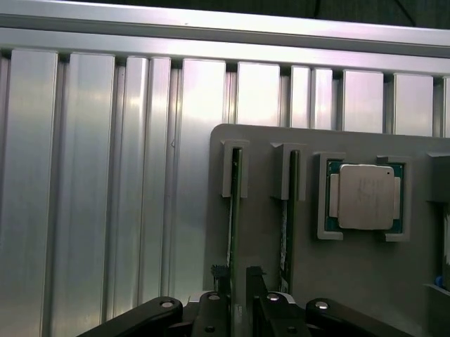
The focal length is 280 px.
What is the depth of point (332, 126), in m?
0.21
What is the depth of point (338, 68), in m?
0.21
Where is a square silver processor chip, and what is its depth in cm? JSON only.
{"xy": [366, 185], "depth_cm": 18.2}
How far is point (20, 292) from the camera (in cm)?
18.8
